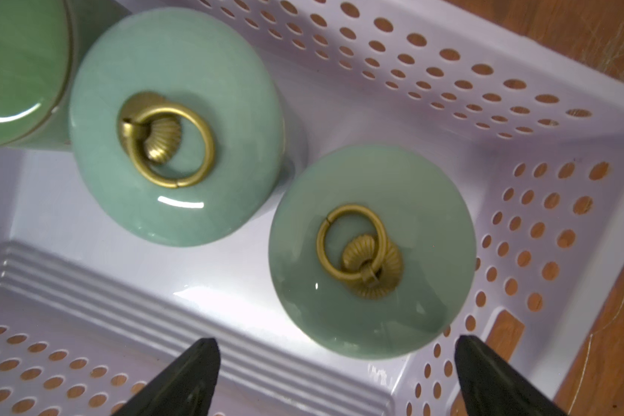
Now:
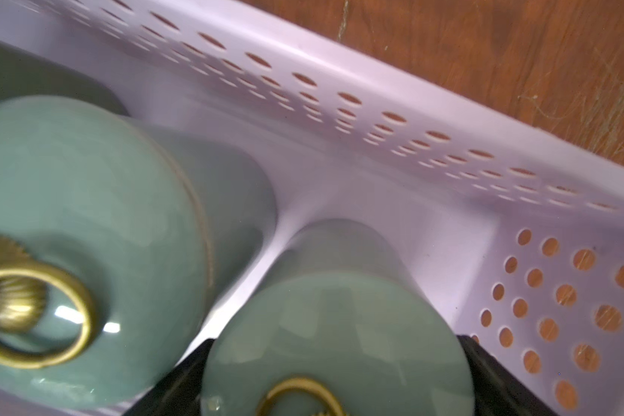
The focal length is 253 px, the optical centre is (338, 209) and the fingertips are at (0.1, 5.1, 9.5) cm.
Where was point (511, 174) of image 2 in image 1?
[505, 91]
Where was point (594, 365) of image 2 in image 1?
[571, 242]
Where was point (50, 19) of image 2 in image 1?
out of view
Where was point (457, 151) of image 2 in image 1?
[463, 73]
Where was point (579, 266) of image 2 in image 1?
[562, 176]
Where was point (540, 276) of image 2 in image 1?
[532, 195]
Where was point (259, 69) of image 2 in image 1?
[313, 6]
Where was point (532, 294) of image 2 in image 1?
[525, 210]
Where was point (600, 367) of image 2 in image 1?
[575, 242]
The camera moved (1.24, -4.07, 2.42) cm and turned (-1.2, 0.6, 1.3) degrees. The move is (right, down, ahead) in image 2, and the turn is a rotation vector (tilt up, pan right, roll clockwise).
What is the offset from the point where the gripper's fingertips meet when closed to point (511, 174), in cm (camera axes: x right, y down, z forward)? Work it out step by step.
Same point in image 1: (505, 91)
Lens distortion: small
Without the rotation = (505, 91) rotated by (1.2, -0.6, -1.3) degrees = (500, 82)
Disparity in y = 82 - 174 = -92 px
Pixels from centre = 82 - 209 = -127 px
Depth = (focal length * move down - pixels from centre * move ahead) / disparity = (253 * (-4.07) - (-127) * 2.42) / (-92) = (-1029.71 - (-307.34)) / (-92) = -722.37 / (-92) = 7.9 cm
Right of the camera = (x - centre x) * depth / focal length = (511 - 338) * 7.9 / 253 = 5.4 cm
Down from the camera = (y - centre y) * depth / focal length = (174 - 209) * 7.9 / 253 = -1.1 cm
From the fingertips = (right, down, depth) - fingertips = (5.4, -1.1, 7.9) - (0.1, 5.1, 9.5) = (5.3, -6.2, -1.6) cm
Between the fingers? no
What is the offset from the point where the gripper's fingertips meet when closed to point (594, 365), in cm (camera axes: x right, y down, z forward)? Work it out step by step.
Same point in image 1: (571, 242)
Lens distortion: small
Without the rotation = (571, 242) rotated by (1.2, -0.6, -1.3) degrees = (566, 231)
Disparity in y = 231 - 365 = -134 px
Pixels from centre = 231 - 209 = 22 px
Depth = (focal length * move down - pixels from centre * move ahead) / disparity = (253 * (-4.07) - 22 * 2.42) / (-134) = (-1029.71 - 53.24) / (-134) = -1082.95 / (-134) = 8.1 cm
Right of the camera: about 8.2 cm
Down from the camera: about 4.7 cm
From the fingertips = (right, down, depth) - fingertips = (8.2, 4.7, 8.1) - (0.1, 5.1, 9.5) = (8.1, -0.4, -1.4) cm
Between the fingers? no
